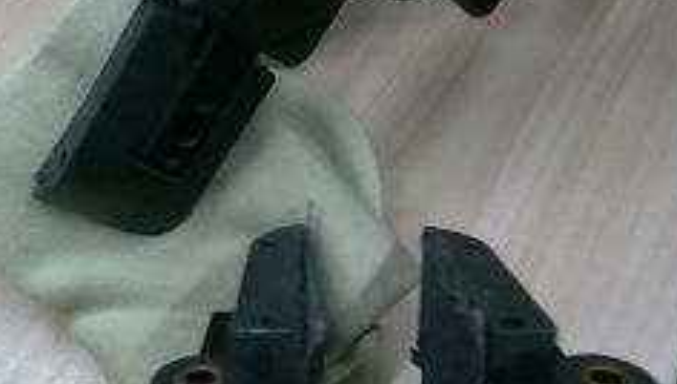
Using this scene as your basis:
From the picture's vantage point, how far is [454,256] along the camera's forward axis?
91mm

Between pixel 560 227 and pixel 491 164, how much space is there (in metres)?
0.021

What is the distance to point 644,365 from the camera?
0.128 m

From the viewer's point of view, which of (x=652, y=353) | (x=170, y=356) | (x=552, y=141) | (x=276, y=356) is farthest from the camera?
(x=552, y=141)

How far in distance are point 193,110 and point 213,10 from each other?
0.017 meters

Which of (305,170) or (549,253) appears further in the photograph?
(549,253)

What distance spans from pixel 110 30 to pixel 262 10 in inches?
1.10

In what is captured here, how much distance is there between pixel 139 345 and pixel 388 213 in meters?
0.064

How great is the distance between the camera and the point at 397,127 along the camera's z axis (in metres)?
0.152

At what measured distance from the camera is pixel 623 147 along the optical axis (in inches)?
6.13

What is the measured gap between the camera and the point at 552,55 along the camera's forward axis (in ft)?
0.553

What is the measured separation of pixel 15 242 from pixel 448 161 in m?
0.094

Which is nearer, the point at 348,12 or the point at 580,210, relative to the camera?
the point at 580,210

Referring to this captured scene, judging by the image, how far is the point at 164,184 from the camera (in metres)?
0.111

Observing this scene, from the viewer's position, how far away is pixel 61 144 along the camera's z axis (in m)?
0.107

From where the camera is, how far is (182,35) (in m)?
0.101

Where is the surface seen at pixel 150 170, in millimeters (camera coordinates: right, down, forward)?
(-33, -4, 108)

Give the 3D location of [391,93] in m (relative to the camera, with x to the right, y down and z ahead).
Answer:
(0.013, -0.024, 0.157)

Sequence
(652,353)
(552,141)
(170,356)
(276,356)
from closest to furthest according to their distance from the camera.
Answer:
(276,356) → (170,356) → (652,353) → (552,141)

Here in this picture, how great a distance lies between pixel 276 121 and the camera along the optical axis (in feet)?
0.356

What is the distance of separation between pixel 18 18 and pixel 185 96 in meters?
0.084

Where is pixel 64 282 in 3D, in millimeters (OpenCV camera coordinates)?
(-51, 17, 113)

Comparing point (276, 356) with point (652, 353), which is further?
point (652, 353)
